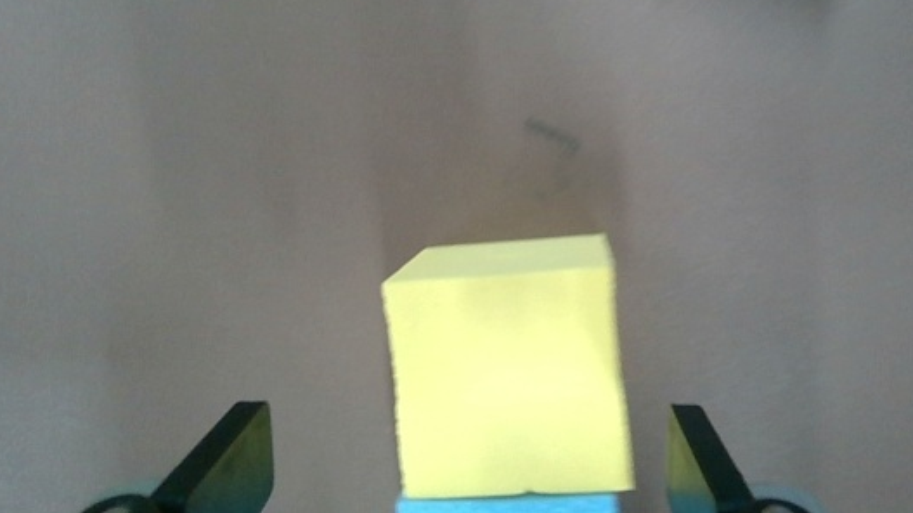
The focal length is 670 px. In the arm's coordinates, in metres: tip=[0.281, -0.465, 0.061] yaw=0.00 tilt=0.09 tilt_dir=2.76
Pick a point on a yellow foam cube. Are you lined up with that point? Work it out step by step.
Yellow foam cube: at (503, 328)
Spot straight below the gripper: (476, 421)
Offset right in the picture ≈ 0.007 m
Offset up in the picture ≈ 0.025 m
Picture right, in the arm's axes = (cos(yaw), sin(yaw)) = (cos(0.00), sin(0.00)) = (1.000, 0.000)
Picture up, in the arm's axes = (-sin(yaw), cos(yaw)) = (0.000, 1.000)
Move = offset right · picture right + offset up · picture up = 0.007 · (1.000, 0.000) + 0.025 · (0.000, 1.000) = (0.007, 0.025) m
Target = tip + move = (0.281, -0.465) + (0.007, 0.025) = (0.288, -0.440) m
Distance to move = √(0.007² + 0.025²) = 0.026 m
Lined up (within 0.02 m)? 0.026 ≥ 0.02, so no
